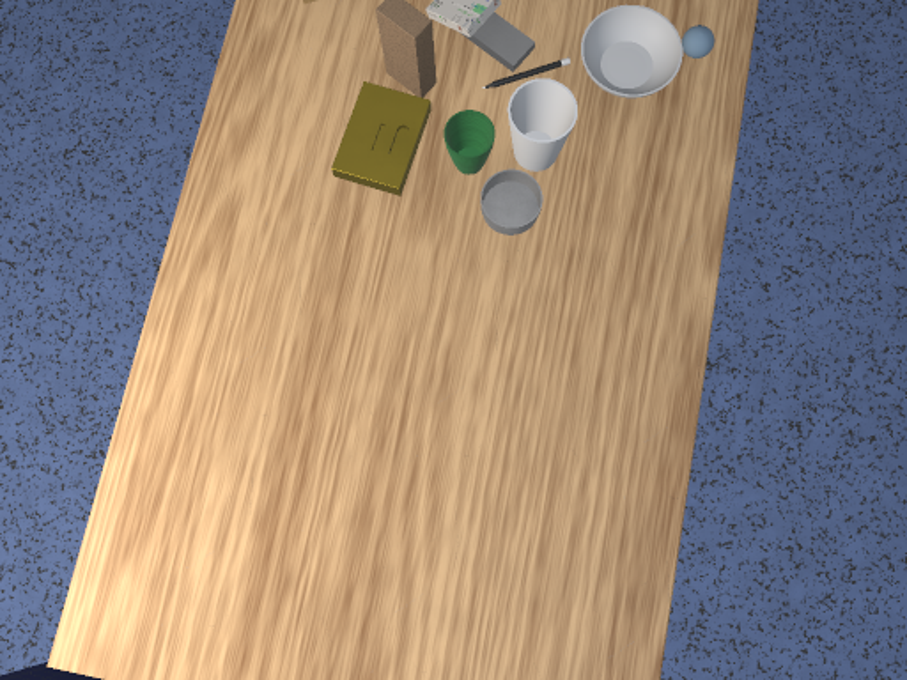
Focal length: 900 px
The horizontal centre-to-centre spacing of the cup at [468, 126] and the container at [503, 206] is 80 millimetres.
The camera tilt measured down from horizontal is 78°.
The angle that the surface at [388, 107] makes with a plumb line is 90°.
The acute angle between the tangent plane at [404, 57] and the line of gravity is 0°.
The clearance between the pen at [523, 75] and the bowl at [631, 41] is 23 millimetres.
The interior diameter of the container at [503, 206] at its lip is 71 millimetres.
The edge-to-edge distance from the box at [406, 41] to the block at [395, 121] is 8 millimetres.
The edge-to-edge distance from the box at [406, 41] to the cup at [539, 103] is 116 millimetres.
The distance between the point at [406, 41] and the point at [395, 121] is 111 millimetres.
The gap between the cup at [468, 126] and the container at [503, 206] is 18 millimetres.
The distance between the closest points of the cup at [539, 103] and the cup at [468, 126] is 18 millimetres.
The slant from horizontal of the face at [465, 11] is 20°.
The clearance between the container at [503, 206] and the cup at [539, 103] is 14 millimetres.
